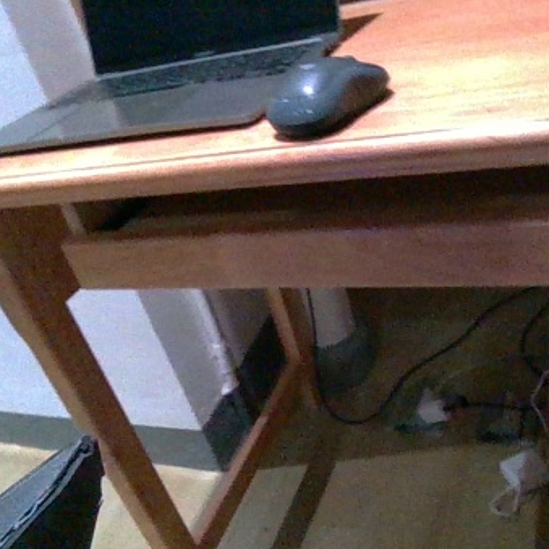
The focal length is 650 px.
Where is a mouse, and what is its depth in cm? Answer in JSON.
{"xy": [323, 93], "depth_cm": 39.7}
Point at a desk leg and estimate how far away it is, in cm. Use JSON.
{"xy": [13, 245], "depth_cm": 58.9}
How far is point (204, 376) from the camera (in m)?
1.20
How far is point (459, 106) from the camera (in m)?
0.40
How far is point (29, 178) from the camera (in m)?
0.49
